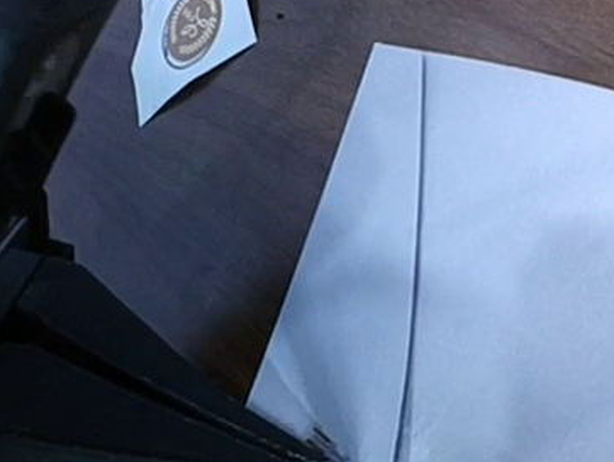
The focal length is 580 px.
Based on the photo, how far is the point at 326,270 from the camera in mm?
144

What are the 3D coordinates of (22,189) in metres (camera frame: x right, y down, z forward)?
(-0.045, -0.007, 0.085)

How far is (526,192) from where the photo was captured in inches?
4.47

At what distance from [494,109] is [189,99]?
0.118 metres

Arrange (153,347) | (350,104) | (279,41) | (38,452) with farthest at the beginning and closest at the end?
(279,41), (350,104), (153,347), (38,452)

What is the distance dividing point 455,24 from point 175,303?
4.74 inches

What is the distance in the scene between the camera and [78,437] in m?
0.093

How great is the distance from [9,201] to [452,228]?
89 millimetres

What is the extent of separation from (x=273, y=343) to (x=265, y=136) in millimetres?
61

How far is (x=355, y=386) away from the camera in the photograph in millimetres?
132

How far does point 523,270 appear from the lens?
0.364 ft

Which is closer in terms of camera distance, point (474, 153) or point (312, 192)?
point (474, 153)

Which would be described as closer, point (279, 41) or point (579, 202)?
point (579, 202)

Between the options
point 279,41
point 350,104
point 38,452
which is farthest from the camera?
point 279,41

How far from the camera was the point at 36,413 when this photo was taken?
9.1 cm

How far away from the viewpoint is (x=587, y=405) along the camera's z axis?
9.6cm

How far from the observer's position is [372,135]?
0.142 m

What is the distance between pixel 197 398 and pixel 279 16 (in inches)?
4.79

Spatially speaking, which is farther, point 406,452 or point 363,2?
point 363,2

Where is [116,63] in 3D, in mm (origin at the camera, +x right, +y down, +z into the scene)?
(-87, -78, 248)

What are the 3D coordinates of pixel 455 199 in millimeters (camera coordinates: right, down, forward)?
(33, -7, 124)

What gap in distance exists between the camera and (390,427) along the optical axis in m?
0.123
